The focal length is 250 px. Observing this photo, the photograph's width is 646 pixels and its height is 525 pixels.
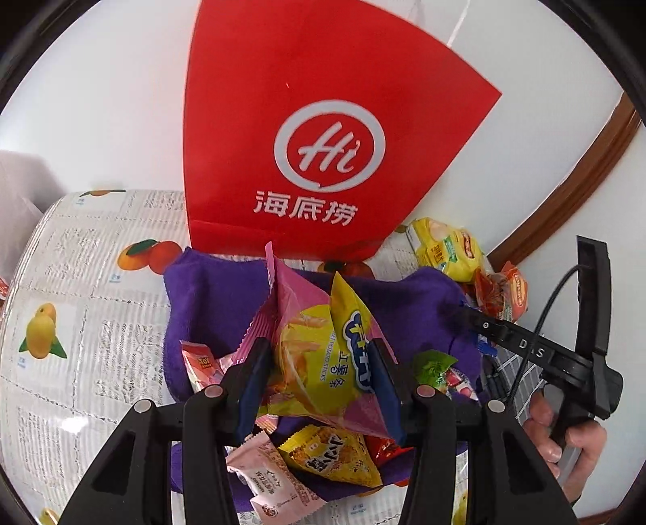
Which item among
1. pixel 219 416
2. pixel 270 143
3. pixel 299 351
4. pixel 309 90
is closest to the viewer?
pixel 219 416

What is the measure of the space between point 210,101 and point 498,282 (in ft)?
1.47

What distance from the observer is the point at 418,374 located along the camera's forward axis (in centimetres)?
22.6

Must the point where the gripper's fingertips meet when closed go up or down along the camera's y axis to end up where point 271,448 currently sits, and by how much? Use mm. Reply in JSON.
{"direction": "down", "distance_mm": 94}

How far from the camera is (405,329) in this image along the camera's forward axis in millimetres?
286

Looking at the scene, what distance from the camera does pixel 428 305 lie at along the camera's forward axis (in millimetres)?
299

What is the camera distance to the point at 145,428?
5.1 centimetres

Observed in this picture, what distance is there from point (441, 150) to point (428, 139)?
2.0cm

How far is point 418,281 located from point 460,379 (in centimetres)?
13.9

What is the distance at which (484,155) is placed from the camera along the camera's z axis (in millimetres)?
295

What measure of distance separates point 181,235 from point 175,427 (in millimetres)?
255

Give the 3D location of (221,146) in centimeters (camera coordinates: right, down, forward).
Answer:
(-7.1, -9.7, 15.1)

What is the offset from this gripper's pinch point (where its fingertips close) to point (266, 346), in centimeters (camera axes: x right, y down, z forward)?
(-2.2, -0.7, -3.1)

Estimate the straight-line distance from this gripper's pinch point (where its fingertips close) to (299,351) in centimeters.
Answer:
3.8

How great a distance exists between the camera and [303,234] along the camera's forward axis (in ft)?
0.82

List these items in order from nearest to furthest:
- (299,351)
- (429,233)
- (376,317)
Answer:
1. (299,351)
2. (376,317)
3. (429,233)

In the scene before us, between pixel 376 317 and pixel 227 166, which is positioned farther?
pixel 376 317

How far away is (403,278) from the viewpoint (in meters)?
0.35

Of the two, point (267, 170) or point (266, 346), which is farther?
point (267, 170)

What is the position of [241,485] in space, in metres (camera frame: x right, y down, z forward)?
(-0.059, 0.156, 0.134)

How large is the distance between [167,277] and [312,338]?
0.598ft

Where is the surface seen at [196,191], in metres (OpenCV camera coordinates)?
(-0.106, -0.077, 0.185)

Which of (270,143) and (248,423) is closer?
(248,423)

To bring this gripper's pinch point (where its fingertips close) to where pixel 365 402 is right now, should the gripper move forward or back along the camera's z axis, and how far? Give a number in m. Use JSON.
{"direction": "back", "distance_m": 0.030}

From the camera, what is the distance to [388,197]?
21.7 centimetres

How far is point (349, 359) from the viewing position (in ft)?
0.32

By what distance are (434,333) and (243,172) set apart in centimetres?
28.4
